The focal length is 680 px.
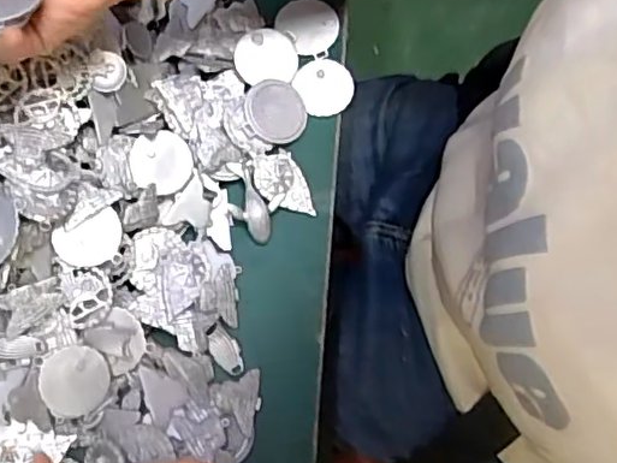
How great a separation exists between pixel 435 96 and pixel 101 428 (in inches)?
14.79

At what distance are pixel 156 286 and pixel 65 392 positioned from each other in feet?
0.249

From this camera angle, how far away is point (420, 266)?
1.651ft

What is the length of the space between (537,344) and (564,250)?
0.038 metres

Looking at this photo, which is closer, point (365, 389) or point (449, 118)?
point (365, 389)

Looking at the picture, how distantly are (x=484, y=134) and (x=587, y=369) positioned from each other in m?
0.247

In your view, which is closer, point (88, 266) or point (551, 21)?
point (551, 21)

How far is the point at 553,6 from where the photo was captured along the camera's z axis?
0.985ft

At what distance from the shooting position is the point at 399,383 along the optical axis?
49.7 centimetres

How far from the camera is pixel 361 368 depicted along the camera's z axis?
49.9 centimetres

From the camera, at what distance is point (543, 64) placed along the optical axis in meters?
0.296

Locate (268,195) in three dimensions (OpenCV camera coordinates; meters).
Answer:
(-0.025, -0.022, 0.408)

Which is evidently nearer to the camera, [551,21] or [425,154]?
[551,21]

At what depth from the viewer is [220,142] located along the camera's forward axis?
1.326 feet

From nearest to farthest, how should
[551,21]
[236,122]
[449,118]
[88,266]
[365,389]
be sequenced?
[551,21]
[88,266]
[236,122]
[365,389]
[449,118]

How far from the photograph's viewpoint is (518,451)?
18.07 inches

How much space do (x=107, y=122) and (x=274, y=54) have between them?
0.119 meters

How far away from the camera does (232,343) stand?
0.389 meters

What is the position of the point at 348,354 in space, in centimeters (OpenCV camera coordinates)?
(2.6, 8.9, 50.7)

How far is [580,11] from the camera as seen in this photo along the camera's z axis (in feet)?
0.922

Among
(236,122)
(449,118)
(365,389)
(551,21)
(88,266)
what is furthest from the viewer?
(449,118)

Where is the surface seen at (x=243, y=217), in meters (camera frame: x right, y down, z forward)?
(-0.039, -0.008, 0.397)

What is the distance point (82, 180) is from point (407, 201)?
0.256m
